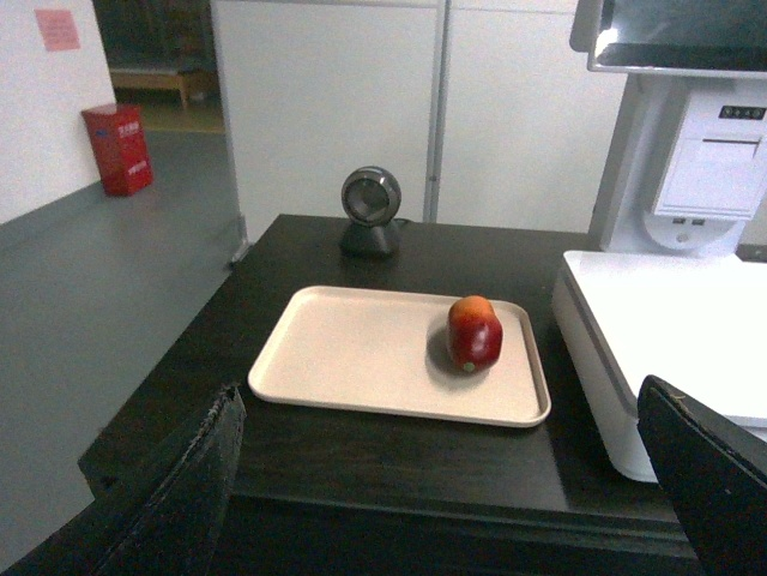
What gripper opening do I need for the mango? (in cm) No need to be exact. 6 cm or so.
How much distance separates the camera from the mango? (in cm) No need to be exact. The camera is 49 cm from the mango.
